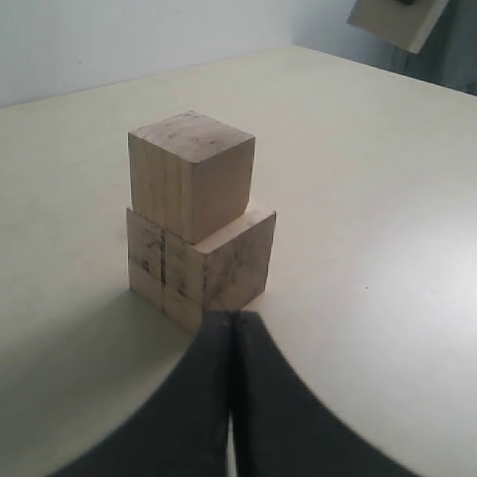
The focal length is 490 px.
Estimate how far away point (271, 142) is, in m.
0.656
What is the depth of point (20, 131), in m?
0.630
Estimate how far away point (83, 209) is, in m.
0.494
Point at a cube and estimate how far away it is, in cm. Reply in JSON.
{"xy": [190, 159], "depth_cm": 29.1}
